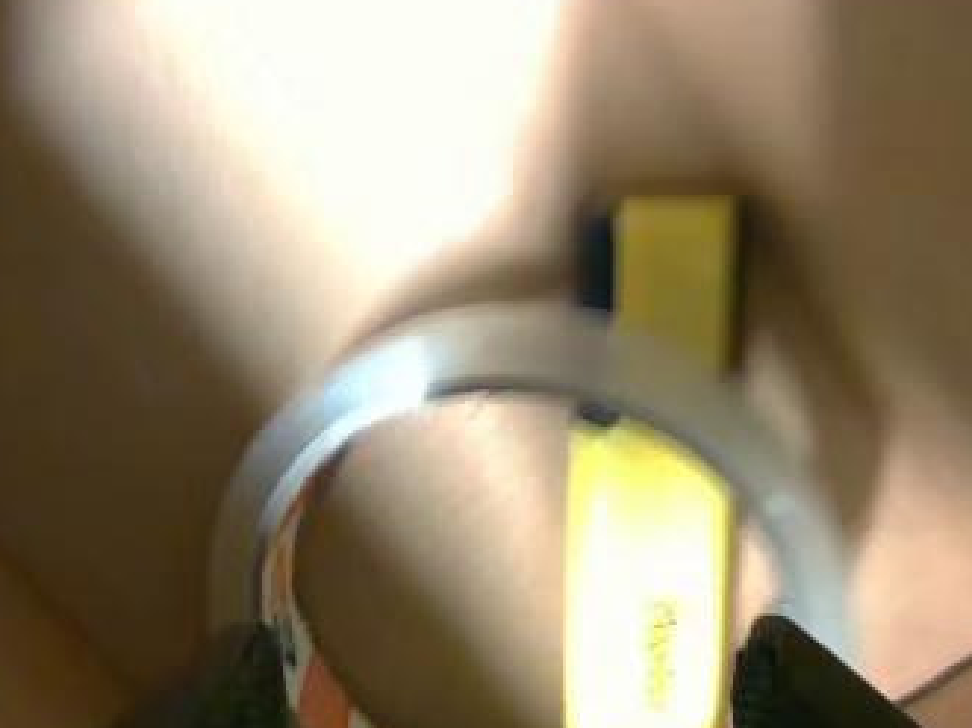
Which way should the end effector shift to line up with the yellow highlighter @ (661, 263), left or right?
Right.
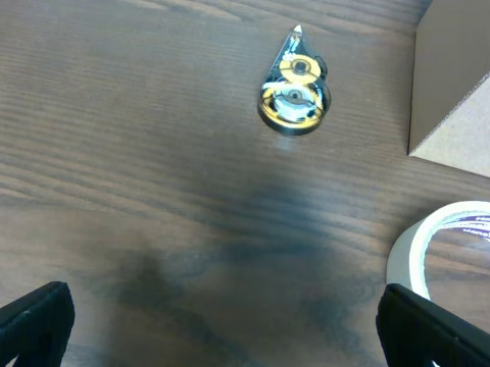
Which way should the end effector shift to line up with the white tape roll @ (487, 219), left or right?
Right.
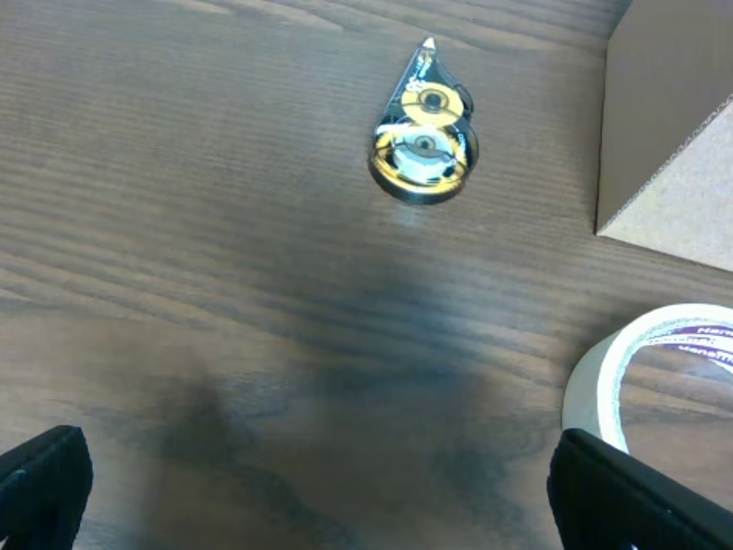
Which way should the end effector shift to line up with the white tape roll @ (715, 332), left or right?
Right.
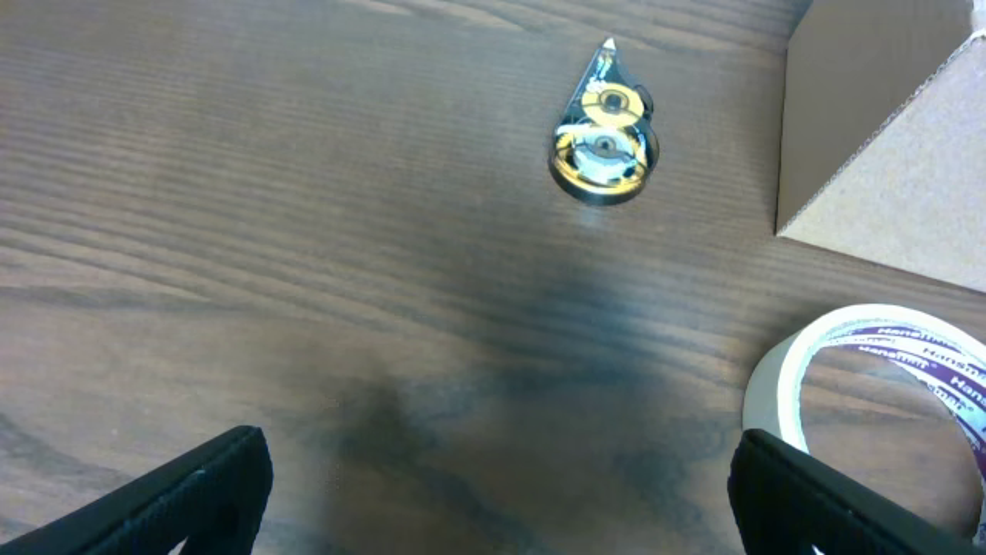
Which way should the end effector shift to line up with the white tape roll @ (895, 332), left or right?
Right.
